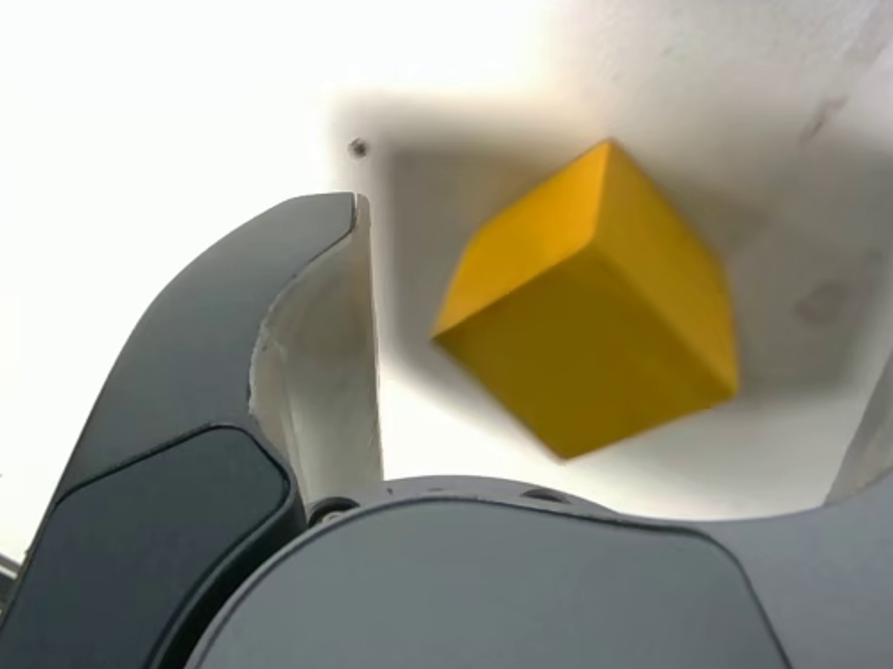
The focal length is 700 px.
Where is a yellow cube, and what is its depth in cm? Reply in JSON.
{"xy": [587, 309], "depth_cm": 12.4}
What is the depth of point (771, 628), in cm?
5.0
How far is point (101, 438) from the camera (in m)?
0.075
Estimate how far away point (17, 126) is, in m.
0.202
